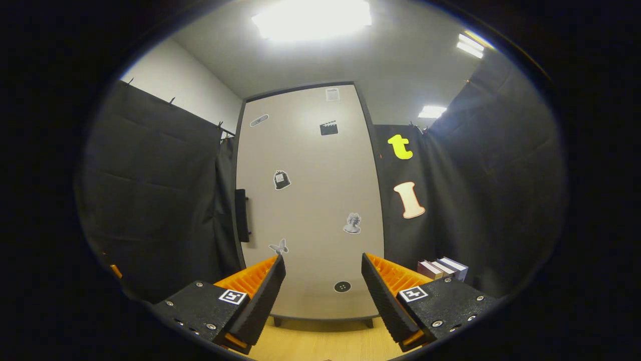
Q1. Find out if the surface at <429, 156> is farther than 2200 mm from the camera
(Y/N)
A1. N

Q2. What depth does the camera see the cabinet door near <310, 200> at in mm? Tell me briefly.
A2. Looks like 361 mm.

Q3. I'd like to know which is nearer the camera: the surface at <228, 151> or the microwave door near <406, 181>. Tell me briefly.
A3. I can't tell, because I don't see any microwave door.

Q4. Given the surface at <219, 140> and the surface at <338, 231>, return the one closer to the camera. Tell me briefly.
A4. The surface at <338, 231> is nearer.

